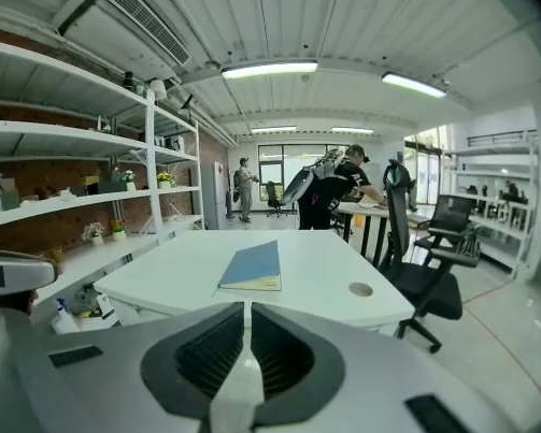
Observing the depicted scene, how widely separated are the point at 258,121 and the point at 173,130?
10.092 feet

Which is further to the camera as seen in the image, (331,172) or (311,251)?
(331,172)

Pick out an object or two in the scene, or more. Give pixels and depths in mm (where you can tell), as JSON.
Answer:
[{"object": "blue notebook", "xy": [253, 264], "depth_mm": 422}, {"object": "black office chair", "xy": [429, 282]}, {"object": "white table", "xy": [330, 282], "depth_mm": 378}]

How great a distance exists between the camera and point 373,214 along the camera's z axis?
1.58 metres

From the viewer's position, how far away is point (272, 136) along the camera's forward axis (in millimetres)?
5235

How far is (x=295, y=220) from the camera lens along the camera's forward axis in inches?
174.51

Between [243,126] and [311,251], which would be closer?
[311,251]

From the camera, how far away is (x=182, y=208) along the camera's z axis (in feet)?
9.02

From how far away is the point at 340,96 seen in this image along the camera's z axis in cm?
289.9

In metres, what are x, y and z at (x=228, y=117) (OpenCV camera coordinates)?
(-1.019, -2.576, 3.779)

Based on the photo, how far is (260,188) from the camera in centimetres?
565.8

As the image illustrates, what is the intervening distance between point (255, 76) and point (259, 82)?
0.17 m

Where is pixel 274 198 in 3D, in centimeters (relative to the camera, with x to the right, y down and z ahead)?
(13.8, -56.8, 505.6)

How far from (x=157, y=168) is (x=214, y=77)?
63.55 inches

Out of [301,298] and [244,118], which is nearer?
[301,298]

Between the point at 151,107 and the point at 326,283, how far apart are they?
1.84 meters

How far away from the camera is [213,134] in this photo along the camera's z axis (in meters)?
4.06

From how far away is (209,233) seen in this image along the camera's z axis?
0.80 metres
